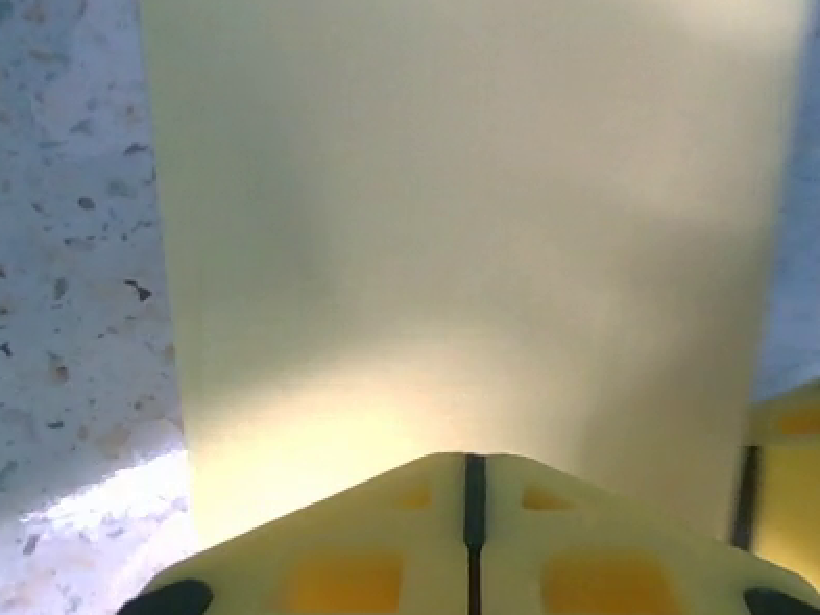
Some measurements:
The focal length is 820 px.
Centering the tool tip on the sheet near x=466, y=159 calls for a sideways translation of 0.2 cm left.
The forward offset of the sheet near x=466, y=159 from the gripper's fingertips along the gripper's pointing direction is 3.8 cm.
In the eye-in-hand camera, the up/down gap between the gripper's aim and the sheet near x=466, y=159 is 2.5 cm up.
